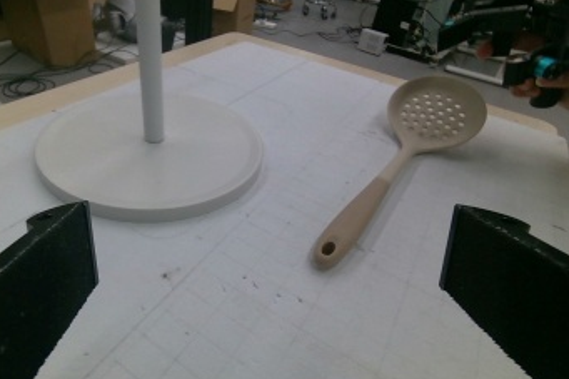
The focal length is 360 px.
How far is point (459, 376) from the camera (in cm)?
20.7
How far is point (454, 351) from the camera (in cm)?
21.9
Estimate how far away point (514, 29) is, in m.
0.35
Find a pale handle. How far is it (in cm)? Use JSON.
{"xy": [341, 234], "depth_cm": 26.6}
